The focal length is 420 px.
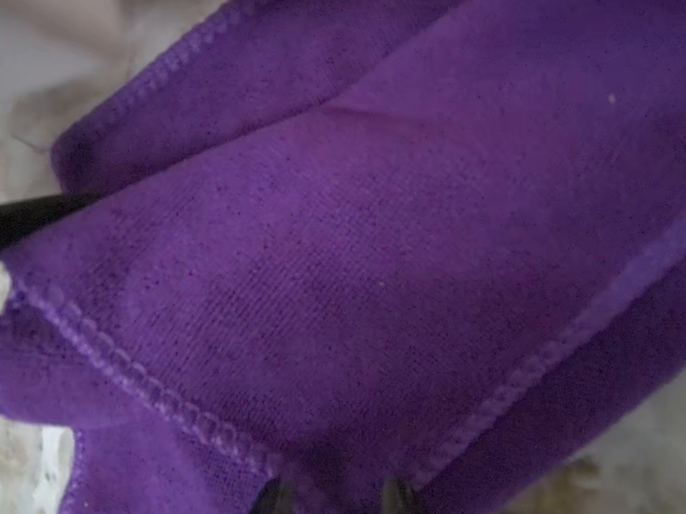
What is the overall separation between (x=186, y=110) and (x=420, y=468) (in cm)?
10.8

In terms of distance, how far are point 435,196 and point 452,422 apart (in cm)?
4.9

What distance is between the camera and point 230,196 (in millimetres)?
97

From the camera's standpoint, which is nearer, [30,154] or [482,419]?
[482,419]

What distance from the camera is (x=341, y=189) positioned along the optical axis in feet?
0.32

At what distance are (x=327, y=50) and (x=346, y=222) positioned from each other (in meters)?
0.04

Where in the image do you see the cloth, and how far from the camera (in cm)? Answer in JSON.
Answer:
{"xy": [396, 217], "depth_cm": 9.6}

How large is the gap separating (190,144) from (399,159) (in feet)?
0.20

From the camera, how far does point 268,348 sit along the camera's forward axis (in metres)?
0.10

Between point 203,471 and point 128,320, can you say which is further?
point 203,471

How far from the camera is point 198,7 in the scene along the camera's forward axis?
0.408 feet

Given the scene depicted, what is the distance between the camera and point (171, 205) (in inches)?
3.82

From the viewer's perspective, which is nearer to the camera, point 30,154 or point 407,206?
point 407,206

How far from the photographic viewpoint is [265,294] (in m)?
0.10

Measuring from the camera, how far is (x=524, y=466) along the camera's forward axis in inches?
3.79

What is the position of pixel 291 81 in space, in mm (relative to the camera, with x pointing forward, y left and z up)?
(112, 14, 44)

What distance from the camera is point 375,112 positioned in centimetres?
10.2

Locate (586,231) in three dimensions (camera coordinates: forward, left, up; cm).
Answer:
(9.1, -5.3, 0.5)
